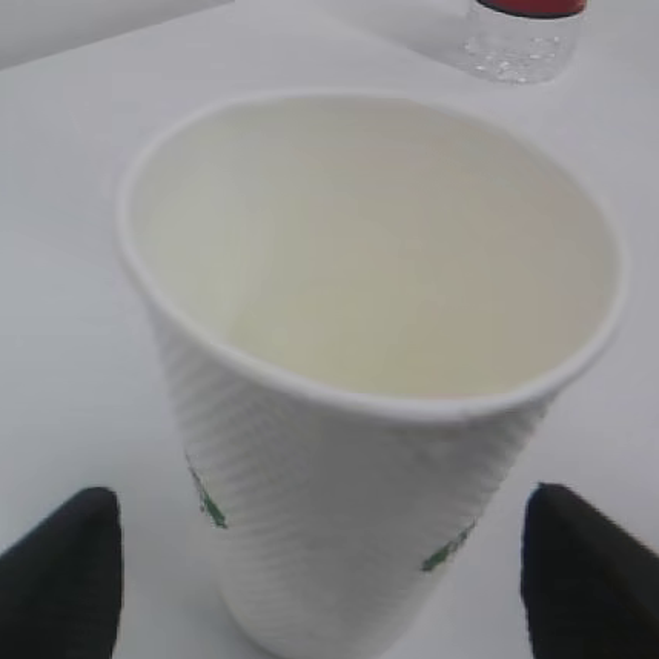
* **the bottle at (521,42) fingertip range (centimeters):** 36.7
